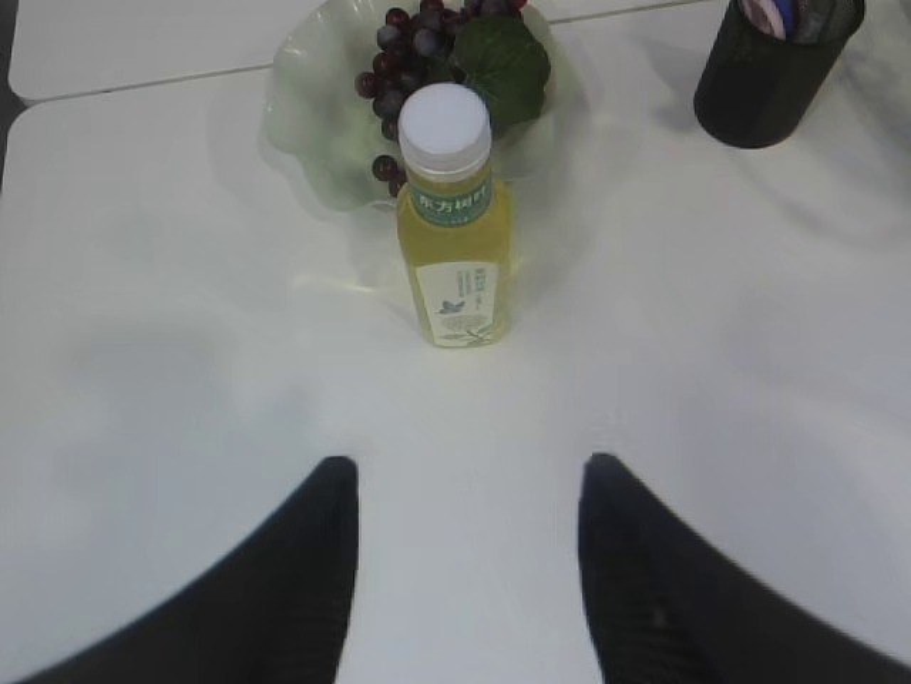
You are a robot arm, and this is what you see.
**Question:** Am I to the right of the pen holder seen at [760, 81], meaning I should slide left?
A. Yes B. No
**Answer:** B

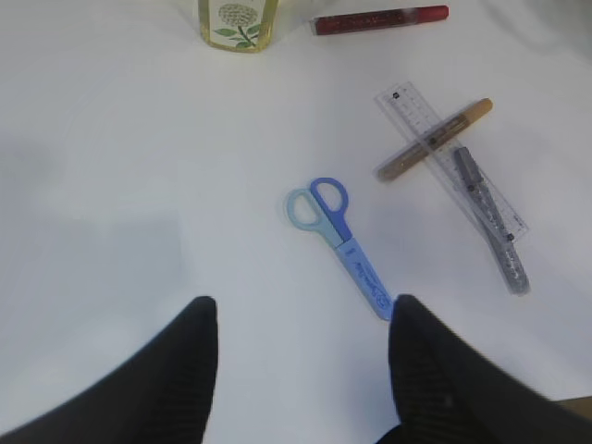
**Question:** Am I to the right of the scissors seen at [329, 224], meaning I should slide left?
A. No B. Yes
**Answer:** A

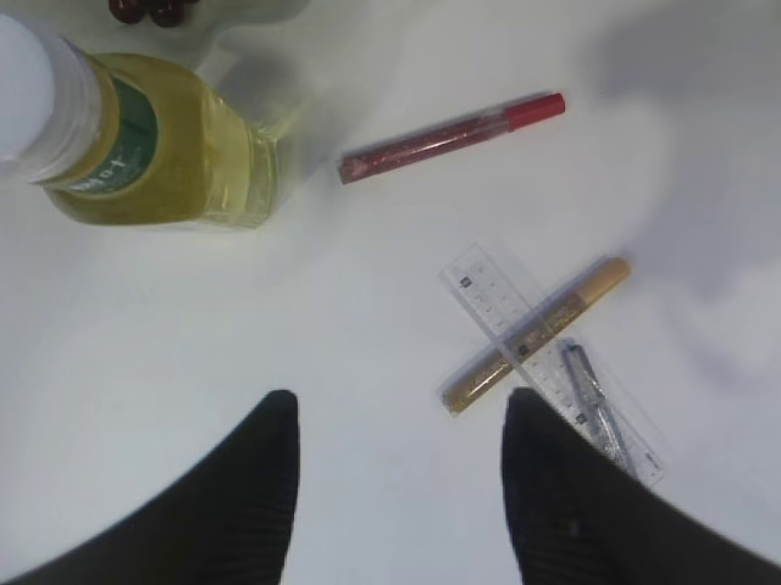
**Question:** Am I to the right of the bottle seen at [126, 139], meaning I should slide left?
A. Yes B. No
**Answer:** A

